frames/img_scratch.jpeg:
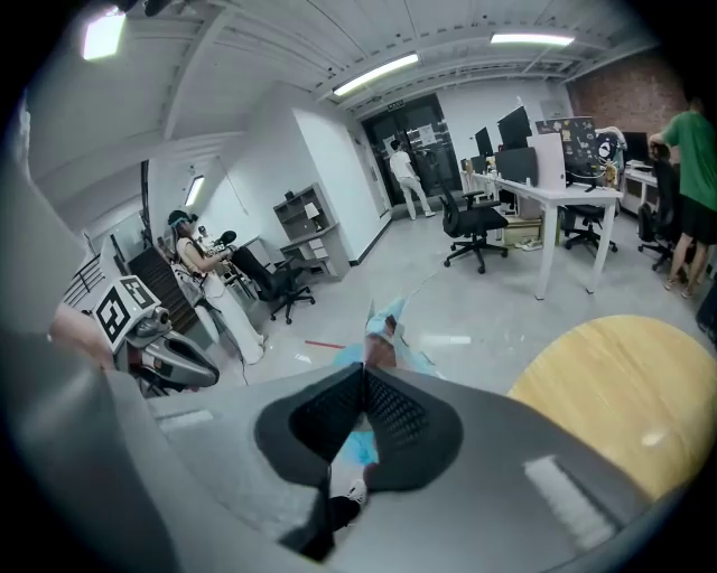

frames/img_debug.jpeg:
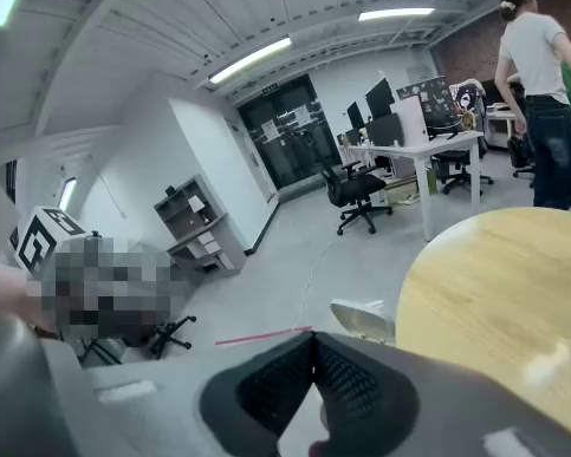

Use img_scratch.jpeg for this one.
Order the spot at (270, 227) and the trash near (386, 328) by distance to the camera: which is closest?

trash near (386, 328)

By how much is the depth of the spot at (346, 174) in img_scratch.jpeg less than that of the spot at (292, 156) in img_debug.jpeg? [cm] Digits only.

181

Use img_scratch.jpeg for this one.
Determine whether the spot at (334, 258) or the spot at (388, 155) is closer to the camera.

spot at (334, 258)

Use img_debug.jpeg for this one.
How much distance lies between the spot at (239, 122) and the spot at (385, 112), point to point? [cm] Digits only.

350

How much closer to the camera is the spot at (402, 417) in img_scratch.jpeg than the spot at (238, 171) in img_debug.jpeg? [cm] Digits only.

293

